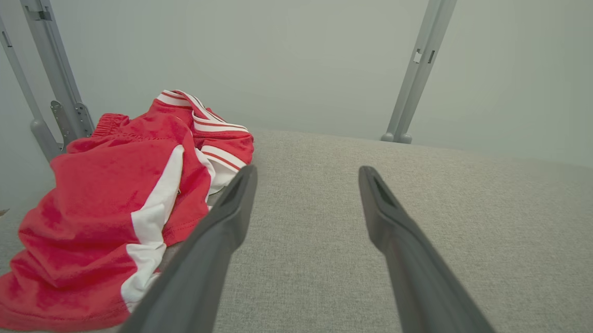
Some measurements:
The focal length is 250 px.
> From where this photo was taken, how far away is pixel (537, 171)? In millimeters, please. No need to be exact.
446 millimetres
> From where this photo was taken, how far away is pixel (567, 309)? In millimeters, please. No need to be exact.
220 millimetres
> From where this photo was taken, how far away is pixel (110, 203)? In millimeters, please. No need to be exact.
219 millimetres
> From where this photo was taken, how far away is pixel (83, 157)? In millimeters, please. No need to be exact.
227 millimetres
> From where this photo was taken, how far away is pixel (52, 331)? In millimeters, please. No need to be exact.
175 millimetres
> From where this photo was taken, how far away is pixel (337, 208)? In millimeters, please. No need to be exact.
295 millimetres
